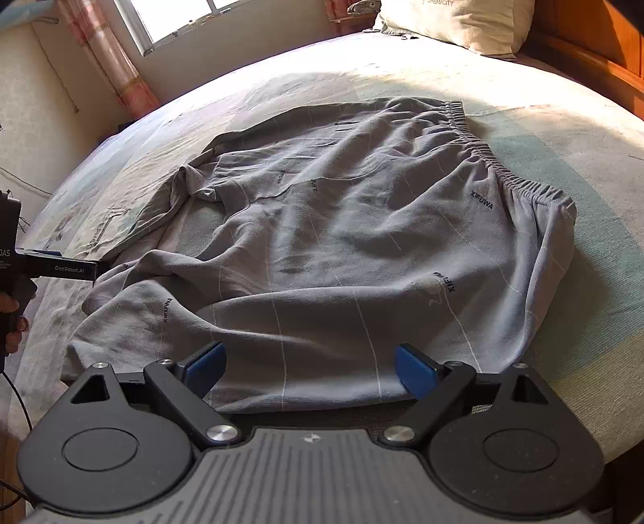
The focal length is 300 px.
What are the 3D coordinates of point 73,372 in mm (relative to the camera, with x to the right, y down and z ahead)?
(-192, 76, 175)

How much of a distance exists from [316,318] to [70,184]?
134.5 centimetres

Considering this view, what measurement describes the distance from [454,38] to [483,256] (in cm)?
71.7

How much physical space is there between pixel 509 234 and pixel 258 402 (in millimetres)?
191

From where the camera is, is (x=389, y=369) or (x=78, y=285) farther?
(x=78, y=285)

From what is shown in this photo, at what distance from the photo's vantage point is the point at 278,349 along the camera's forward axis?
0.17 m

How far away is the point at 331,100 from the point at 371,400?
45.3 cm

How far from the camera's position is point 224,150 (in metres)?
0.40

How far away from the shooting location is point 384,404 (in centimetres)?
14.6

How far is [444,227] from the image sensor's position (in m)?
0.20

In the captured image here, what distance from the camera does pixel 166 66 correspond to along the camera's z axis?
1.85m

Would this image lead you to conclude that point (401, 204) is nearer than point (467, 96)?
Yes

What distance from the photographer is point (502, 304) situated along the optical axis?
153 mm

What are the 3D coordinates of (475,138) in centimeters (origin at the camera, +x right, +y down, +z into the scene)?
(15.8, -13.4, 23.7)

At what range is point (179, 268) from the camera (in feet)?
0.67

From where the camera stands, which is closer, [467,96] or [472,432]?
[472,432]

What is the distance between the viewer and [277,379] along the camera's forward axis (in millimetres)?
161
